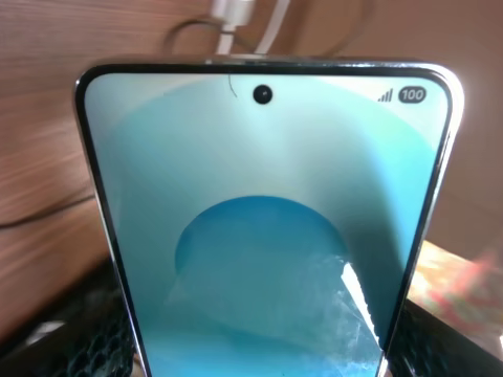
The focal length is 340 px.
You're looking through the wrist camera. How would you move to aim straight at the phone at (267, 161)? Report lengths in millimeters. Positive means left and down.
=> -2, -47
